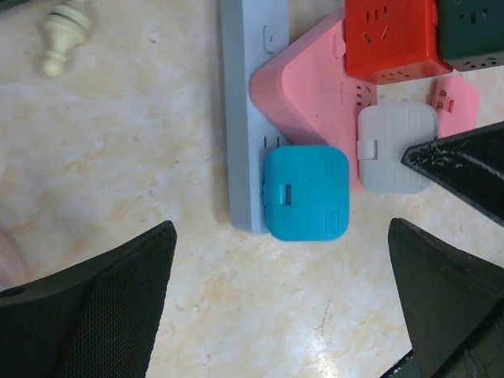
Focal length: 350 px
Input: which way does the red cube socket at (392, 55) need to move to get to the blue extension socket at (305, 173)? left or right?
Output: left
Input: is the blue extension socket at (305, 173) narrow enough for a gripper opening of 30mm? Return a boolean.
Output: False
Input: Assuming the blue extension socket at (305, 173) stays put, should the red cube socket at (392, 55) be carried down or up in the picture to reach it?
Output: down
Input: What 3D move in camera directions (left/right, up/down, forward/back) takes the pink adapter at (308, 96) to the position of the red cube socket at (392, 55)? (Unit: millimetres) No need to be exact. Use signs: + is left and down and forward.
Output: [-56, -28, 2]
